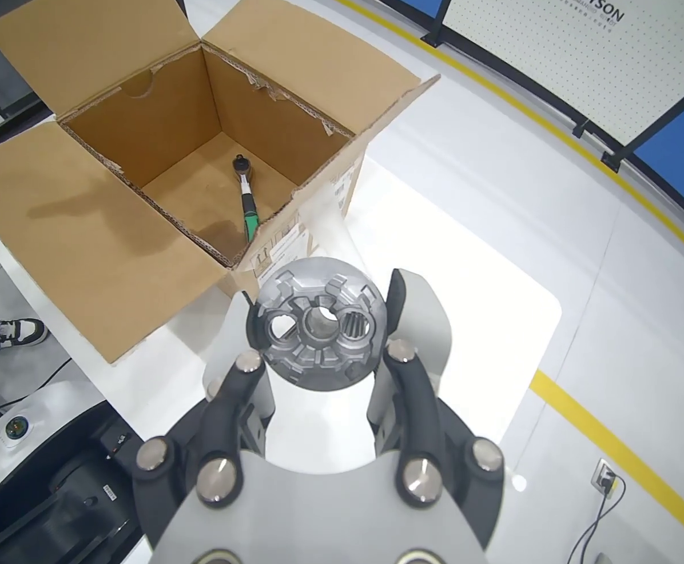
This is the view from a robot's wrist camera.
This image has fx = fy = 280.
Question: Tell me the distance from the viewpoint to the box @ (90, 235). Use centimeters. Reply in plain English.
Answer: I'd say 24.0 cm.

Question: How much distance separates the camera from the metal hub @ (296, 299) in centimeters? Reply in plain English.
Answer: 10.5 cm or so.

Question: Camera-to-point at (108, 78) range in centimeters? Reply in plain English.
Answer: Around 31.5 cm.

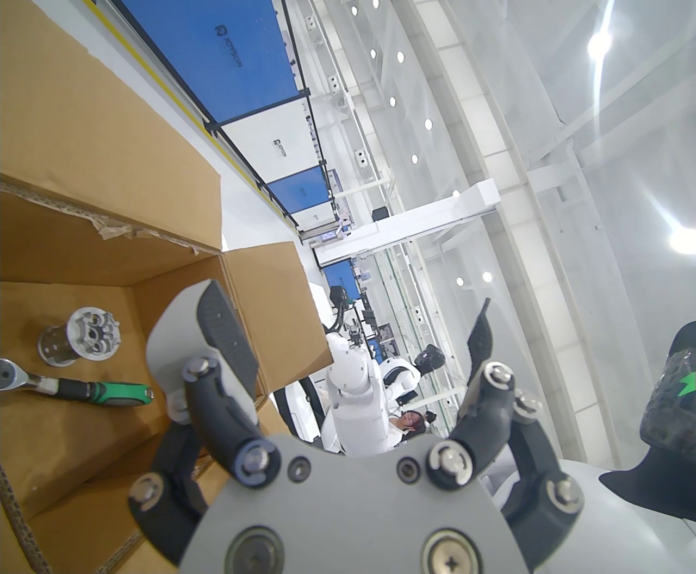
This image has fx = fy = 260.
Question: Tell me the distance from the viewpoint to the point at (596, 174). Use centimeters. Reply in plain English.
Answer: I'd say 372.3 cm.

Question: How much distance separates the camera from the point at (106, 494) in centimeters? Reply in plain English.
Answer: 20.8 cm or so.

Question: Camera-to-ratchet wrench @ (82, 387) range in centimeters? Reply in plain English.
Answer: Around 25.7 cm.

